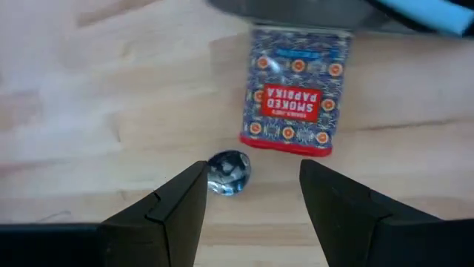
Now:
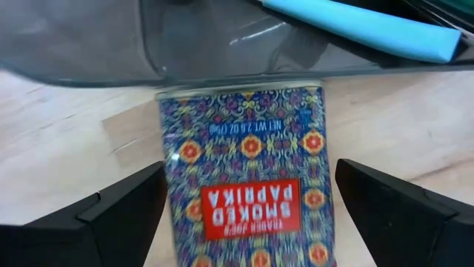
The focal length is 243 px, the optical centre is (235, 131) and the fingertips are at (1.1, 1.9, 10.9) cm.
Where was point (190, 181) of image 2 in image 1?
[260, 79]
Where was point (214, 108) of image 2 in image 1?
[283, 39]
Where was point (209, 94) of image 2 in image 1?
[282, 30]
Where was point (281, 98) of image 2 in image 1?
[322, 39]
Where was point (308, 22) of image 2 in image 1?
out of view
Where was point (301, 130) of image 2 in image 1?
[330, 61]
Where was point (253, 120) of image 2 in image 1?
[303, 50]
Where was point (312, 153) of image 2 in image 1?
[333, 76]
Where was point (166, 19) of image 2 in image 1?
out of view
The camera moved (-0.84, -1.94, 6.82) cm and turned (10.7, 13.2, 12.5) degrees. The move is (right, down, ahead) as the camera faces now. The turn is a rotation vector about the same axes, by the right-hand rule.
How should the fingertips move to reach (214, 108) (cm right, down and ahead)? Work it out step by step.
In image 1: (283, 39)
Lens distortion: small, but the shift is too small to rely on once the turn is undone
Depth by eye ≈ 9.7 cm
Right of the camera = (x - centre x) · depth / focal length = (214 - 235) · 9.7 / 243 = -0.8 cm
Down from the camera = (y - centre y) · depth / focal length = (108 - 131) · 9.7 / 243 = -0.9 cm
Offset = (right, down, depth) - fingertips = (-0.8, -0.9, 9.7) - (1.1, 1.9, 10.9) = (-1.9, -2.8, -1.2) cm
Between the fingers? no
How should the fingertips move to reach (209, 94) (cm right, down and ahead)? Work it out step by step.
In image 1: (282, 30)
Lens distortion: small, but the shift is too small to rely on once the turn is undone
Depth by eye ≈ 9.6 cm
Right of the camera = (x - centre x) · depth / focal length = (209 - 235) · 9.6 / 243 = -1.0 cm
Down from the camera = (y - centre y) · depth / focal length = (94 - 131) · 9.6 / 243 = -1.5 cm
Offset = (right, down, depth) - fingertips = (-1.0, -1.5, 9.6) - (1.1, 1.9, 10.9) = (-2.1, -3.4, -1.3) cm
Between the fingers? no
